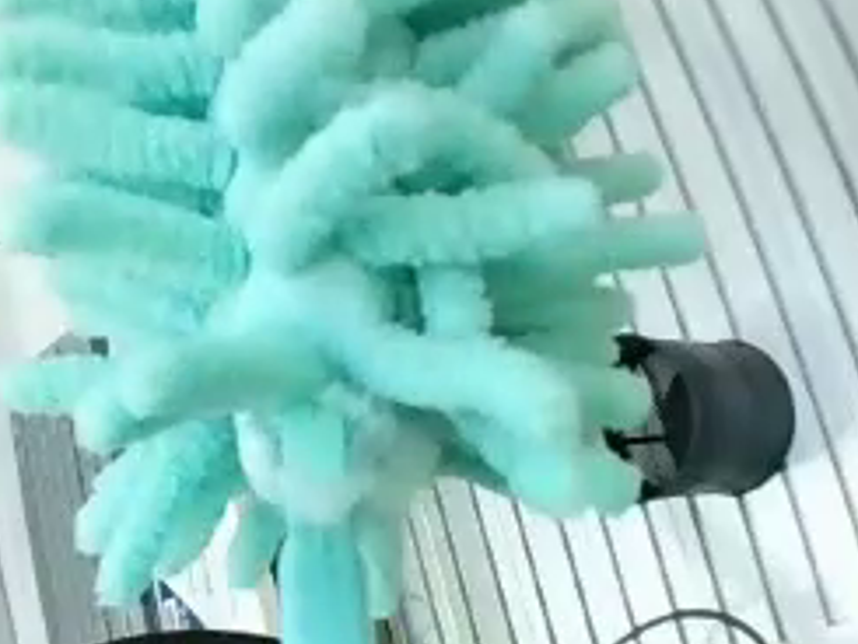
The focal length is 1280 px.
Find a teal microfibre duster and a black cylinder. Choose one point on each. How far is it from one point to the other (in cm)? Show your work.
Teal microfibre duster: at (299, 43), depth ≈ 11.2 cm
Black cylinder: at (719, 435), depth ≈ 48.0 cm
Gap in the image plane ≈ 17.0 cm
Depth gap = 48.0 − 11.2 = 36.8 cm
Straight-line distance = √(gap in the image plane² + depth gap²) = √(17.0² + 36.8²) = 40.5 cm
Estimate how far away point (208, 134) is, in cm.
12.2
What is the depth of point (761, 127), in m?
0.516
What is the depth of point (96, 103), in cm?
12.4
